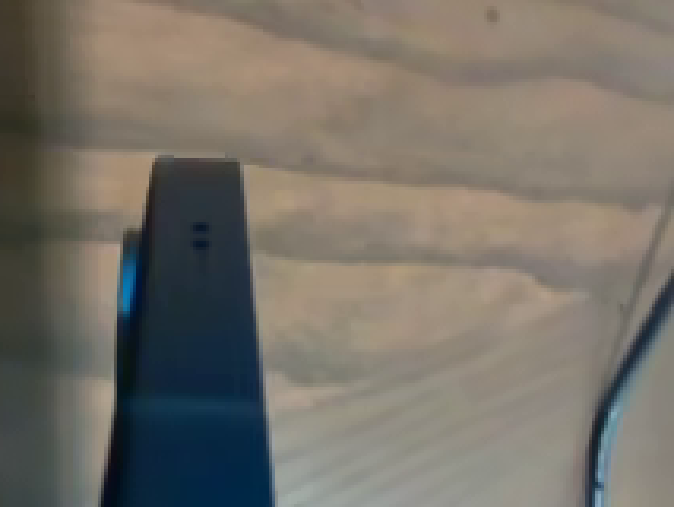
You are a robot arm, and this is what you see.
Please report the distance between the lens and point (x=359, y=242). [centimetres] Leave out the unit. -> 17.0
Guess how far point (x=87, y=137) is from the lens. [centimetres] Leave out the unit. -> 11.7
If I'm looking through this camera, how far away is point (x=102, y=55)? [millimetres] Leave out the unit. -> 116
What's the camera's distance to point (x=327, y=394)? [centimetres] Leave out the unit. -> 17.3
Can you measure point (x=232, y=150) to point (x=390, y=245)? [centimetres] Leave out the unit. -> 4.7
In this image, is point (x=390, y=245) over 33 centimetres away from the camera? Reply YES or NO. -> NO
